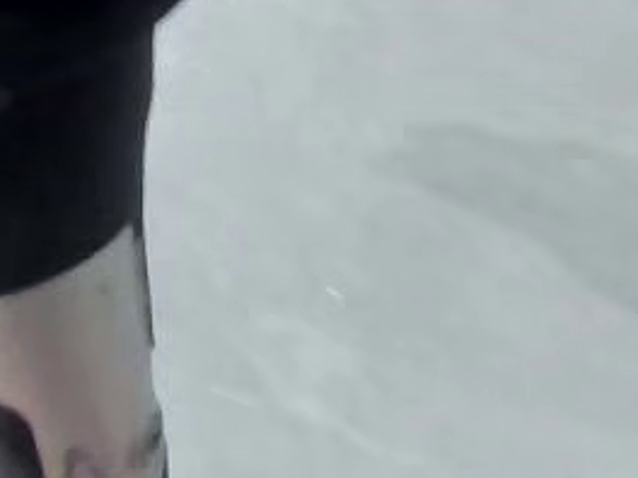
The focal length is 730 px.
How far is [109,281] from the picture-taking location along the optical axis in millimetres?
64

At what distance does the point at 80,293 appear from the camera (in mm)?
62

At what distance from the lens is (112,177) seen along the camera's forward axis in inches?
2.25

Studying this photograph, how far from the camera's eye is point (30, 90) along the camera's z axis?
47 millimetres

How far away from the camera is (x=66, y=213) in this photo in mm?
55

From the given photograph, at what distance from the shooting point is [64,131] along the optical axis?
50mm

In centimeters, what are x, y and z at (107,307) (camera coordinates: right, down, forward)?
(-1.9, 0.6, 6.5)

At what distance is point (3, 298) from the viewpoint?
0.193 feet

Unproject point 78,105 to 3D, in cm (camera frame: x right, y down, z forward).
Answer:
(-1.7, -1.0, 5.0)

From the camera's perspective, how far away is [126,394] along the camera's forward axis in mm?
74

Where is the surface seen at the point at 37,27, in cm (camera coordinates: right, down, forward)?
(-1.9, -1.4, 4.7)

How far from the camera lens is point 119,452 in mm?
76
